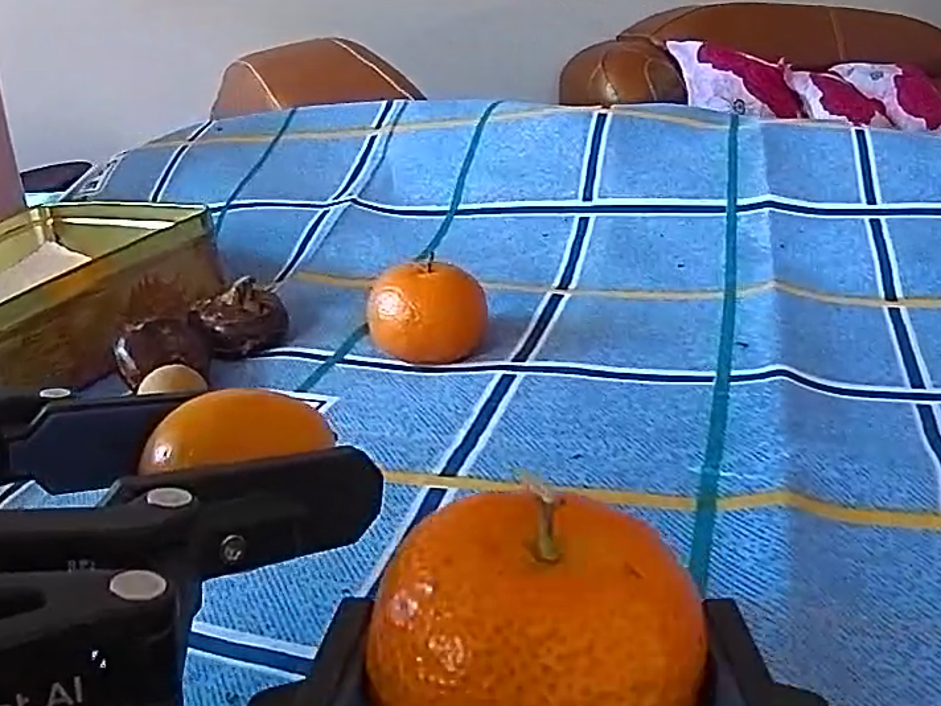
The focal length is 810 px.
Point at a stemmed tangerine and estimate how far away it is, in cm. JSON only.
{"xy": [538, 656], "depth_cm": 9.0}
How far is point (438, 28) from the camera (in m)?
2.528
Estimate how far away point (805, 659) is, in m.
0.169
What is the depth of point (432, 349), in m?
0.311
